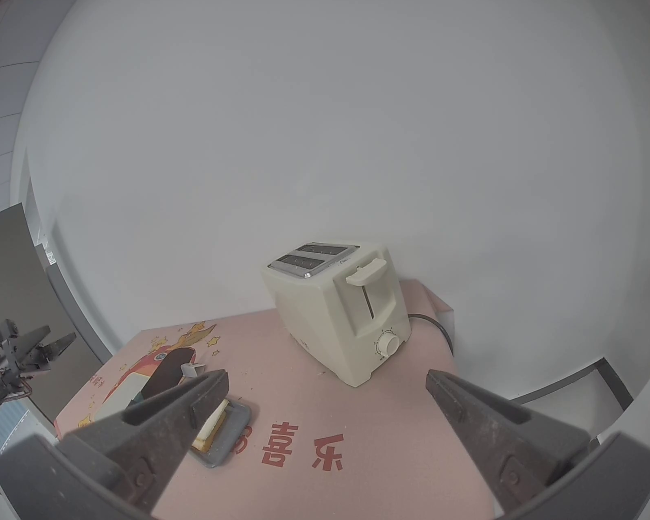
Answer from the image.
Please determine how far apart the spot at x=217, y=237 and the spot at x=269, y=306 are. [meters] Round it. 0.21 m
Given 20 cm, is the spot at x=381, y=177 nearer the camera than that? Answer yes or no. No
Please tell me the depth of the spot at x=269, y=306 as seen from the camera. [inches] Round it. 20 in
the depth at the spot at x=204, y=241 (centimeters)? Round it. 49 cm
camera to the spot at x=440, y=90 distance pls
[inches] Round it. 12 in
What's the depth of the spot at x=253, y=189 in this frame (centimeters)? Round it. 47 cm
